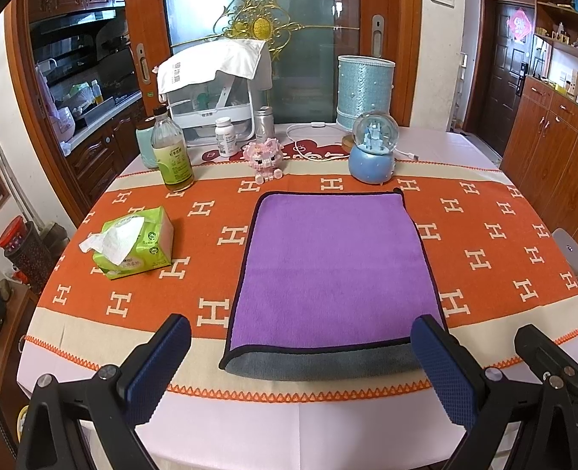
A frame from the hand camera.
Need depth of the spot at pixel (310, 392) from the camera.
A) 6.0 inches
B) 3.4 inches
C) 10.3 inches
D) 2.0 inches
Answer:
C
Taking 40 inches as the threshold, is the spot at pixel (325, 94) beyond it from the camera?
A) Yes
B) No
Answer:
B
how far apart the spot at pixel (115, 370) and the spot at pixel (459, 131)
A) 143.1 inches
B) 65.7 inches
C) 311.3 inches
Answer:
A
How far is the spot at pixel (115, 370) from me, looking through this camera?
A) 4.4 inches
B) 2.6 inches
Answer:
B
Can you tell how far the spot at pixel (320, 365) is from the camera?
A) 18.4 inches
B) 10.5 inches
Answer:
B
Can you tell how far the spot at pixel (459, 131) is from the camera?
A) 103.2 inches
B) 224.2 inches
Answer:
A
